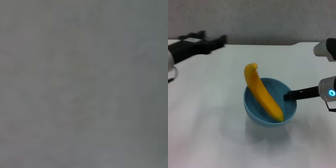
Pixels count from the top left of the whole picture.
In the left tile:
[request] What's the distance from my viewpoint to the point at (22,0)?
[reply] Depth: 43.1 centimetres.
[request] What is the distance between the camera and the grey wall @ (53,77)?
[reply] About 49.9 centimetres from the camera.
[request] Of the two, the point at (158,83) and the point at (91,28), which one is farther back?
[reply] the point at (158,83)
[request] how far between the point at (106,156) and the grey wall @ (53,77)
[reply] Roughly 23.8 centimetres.
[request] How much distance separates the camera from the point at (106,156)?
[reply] 63.6 centimetres.
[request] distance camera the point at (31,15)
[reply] 44.5 centimetres, roughly.
